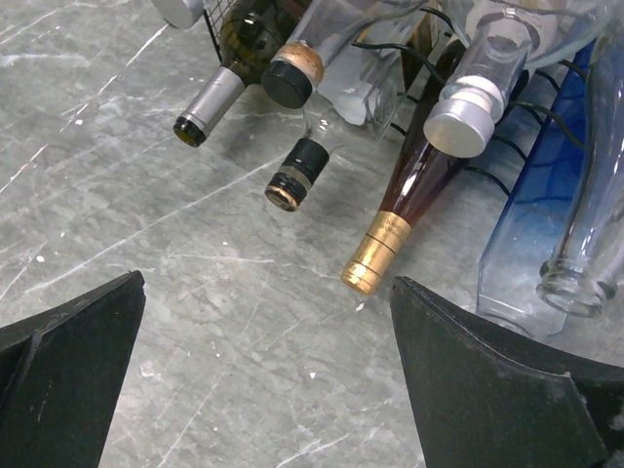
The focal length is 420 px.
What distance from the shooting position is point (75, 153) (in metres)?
0.40

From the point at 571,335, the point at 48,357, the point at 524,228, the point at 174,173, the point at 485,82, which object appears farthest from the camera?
the point at 174,173

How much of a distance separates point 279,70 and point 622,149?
0.18m

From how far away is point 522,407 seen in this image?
0.07 meters

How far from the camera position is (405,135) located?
0.37 metres

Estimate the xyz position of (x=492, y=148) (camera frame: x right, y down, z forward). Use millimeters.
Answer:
(162, -77, 393)

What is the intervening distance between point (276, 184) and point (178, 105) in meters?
0.17

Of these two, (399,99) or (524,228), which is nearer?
(524,228)

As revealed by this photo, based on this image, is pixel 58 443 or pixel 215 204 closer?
pixel 58 443

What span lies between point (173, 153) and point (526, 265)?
31.3 centimetres

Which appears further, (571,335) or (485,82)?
(571,335)

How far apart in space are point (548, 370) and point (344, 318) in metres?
0.29

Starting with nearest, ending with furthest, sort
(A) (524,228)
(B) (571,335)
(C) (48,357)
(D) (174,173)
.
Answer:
(C) (48,357), (A) (524,228), (B) (571,335), (D) (174,173)

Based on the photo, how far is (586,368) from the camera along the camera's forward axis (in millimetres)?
74

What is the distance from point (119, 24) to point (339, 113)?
0.28 meters

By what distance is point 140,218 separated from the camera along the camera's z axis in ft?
1.25

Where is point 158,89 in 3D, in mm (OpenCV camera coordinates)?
(-157, -148, 420)

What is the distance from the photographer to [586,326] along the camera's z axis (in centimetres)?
35.6

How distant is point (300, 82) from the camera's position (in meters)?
0.23

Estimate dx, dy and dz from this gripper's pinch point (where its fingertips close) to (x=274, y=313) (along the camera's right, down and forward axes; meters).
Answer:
(-0.015, 0.049, 0.208)

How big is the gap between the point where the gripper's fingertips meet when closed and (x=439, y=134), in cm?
13.9

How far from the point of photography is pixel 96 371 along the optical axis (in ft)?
0.35

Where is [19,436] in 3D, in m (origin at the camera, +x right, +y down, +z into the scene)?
(-0.056, 0.039, 0.077)

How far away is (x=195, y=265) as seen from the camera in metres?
0.37

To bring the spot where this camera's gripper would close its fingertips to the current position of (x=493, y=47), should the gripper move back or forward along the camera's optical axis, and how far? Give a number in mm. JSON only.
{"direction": "forward", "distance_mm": 87}

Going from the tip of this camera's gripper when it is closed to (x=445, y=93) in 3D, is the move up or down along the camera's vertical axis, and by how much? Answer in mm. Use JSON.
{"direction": "up", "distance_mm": 94}

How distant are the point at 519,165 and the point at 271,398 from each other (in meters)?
0.29
